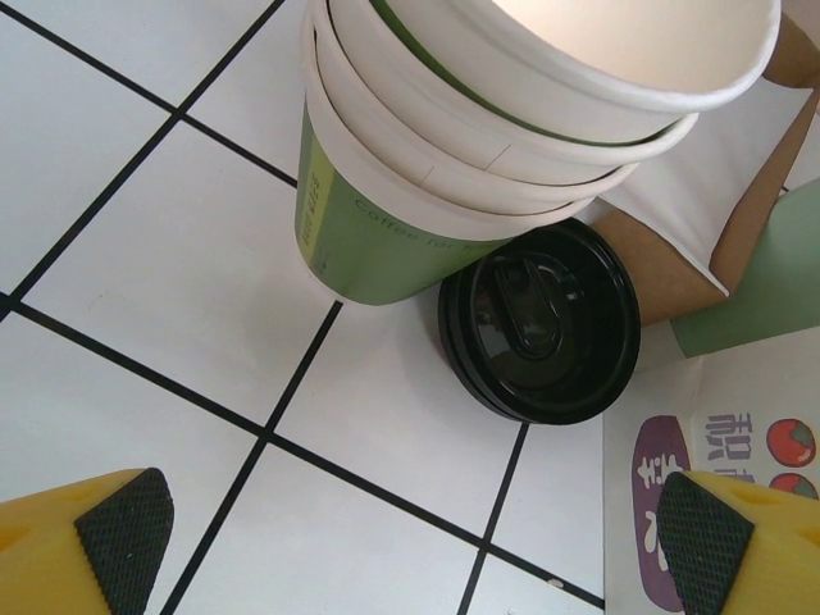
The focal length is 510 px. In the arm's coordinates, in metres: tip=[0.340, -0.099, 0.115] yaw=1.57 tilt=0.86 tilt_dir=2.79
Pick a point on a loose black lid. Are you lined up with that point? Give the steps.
Loose black lid: pixel (538, 320)
Going straight down, the gripper lands at: (306, 489)
Gap right in the image ~ 0.094 m
Gap up in the image ~ 0.070 m
Image right, in the arm's axes = (cos(yaw), sin(yaw)) = (cos(1.57), sin(1.57)) = (0.001, 1.000)
Image up, in the arm's axes = (-sin(yaw), cos(yaw)) = (-1.000, 0.001)
Move = gap right * image right + gap up * image up = 0.094 * (0.001, 1.000) + 0.070 * (-1.000, 0.001) = (-0.070, 0.094) m
Goal = tip + move = (0.340, -0.099) + (-0.070, 0.094) = (0.270, -0.005) m
Distance to move = sqrt((-0.070)**2 + 0.094**2) = 0.117 m
Lined up (within 0.02 m)? 0.117 >= 0.02, so no
